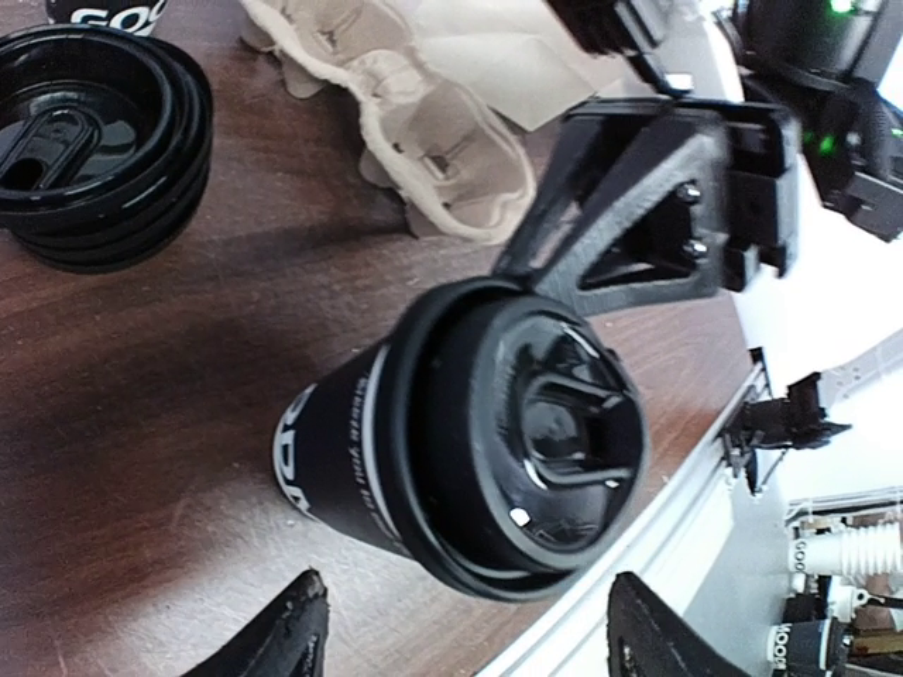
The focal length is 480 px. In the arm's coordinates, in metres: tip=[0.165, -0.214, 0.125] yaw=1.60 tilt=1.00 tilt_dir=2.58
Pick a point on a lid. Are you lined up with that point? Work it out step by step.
Lid: at (105, 109)
Spot straight below the gripper: (283, 550)
Offset right in the image ≈ -0.113 m
Offset up in the image ≈ 0.139 m
Image right, in the arm's axes = (cos(yaw), sin(yaw)) = (cos(1.60), sin(1.60)) = (-0.029, 1.000)
Image up, in the arm's axes = (-sin(yaw), cos(yaw)) = (-1.000, -0.029)
Move = offset right · image right + offset up · image up = -0.113 · (-0.029, 1.000) + 0.139 · (-1.000, -0.029) = (-0.136, -0.117) m
Target = tip + move = (0.165, -0.214) + (-0.136, -0.117) = (0.029, -0.331) m
Length of the move = √((-0.136)² + (-0.117)²) = 0.179 m
Lined up (within 0.02 m)? 0.179 ≥ 0.02, so no
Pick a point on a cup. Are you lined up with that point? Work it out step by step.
Cup: at (474, 447)
Spot straight below the gripper: (283, 550)
Offset right in the image ≈ -0.008 m (measured in the arm's xy plane; from this camera angle, the point appears right of the landing spot)
Offset up in the image ≈ 0.032 m
Image right, in the arm's axes = (cos(yaw), sin(yaw)) = (cos(1.60), sin(1.60)) = (-0.029, 1.000)
Image up, in the arm's axes = (-sin(yaw), cos(yaw)) = (-1.000, -0.029)
Move = offset right · image right + offset up · image up = -0.008 · (-0.029, 1.000) + 0.032 · (-1.000, -0.029) = (-0.032, -0.009) m
Target = tip + move = (0.165, -0.214) + (-0.032, -0.009) = (0.133, -0.223) m
Length of the move = √((-0.032)² + (-0.009)²) = 0.033 m
Lined up (within 0.02 m)? 0.033 ≥ 0.02, so no
